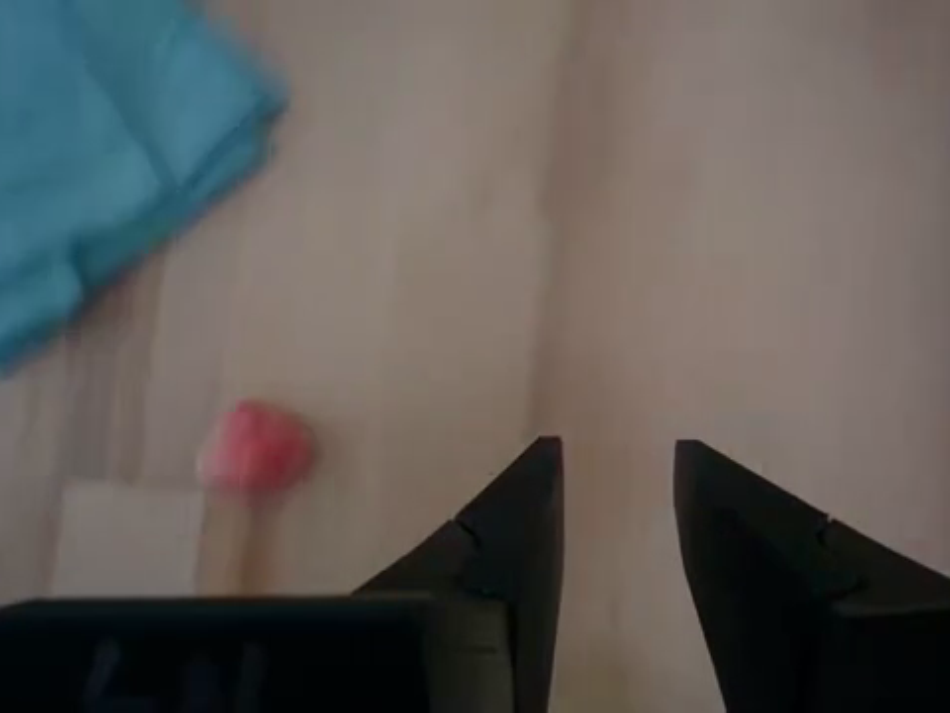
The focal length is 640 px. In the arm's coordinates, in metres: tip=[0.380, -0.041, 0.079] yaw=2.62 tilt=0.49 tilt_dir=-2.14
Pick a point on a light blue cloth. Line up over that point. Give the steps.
Light blue cloth: pixel (101, 105)
Spot straight below the gripper: (588, 465)
Offset right in the image: about -0.144 m
Offset up in the image: about 0.105 m
Image right, in the arm's axes = (cos(yaw), sin(yaw)) = (cos(2.62), sin(2.62)) = (-0.867, 0.498)
Image up, in the arm's axes = (-sin(yaw), cos(yaw)) = (-0.498, -0.867)
Move = offset right * image right + offset up * image up = -0.144 * (-0.867, 0.498) + 0.105 * (-0.498, -0.867) = (0.073, -0.163) m
Goal = tip + move = (0.380, -0.041) + (0.073, -0.163) = (0.453, -0.204) m
Distance to move = sqrt(0.073^2 + (-0.163)^2) = 0.179 m
Lined up before moving (within 0.02 m)? 0.179 >= 0.02, so no
